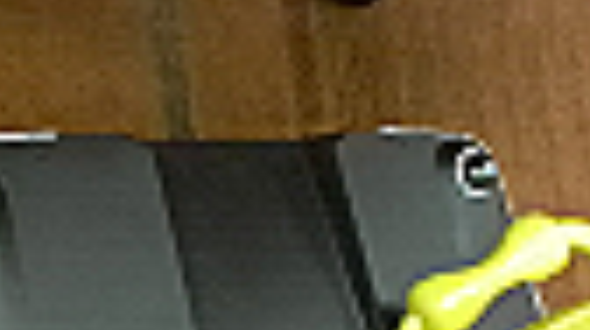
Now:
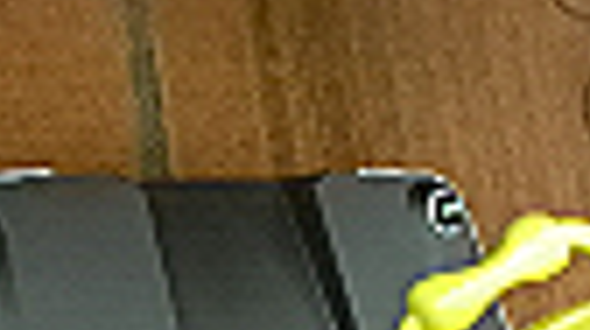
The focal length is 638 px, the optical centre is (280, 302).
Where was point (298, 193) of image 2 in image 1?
[318, 156]
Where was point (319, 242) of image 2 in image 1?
[340, 208]
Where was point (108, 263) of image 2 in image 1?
[114, 228]
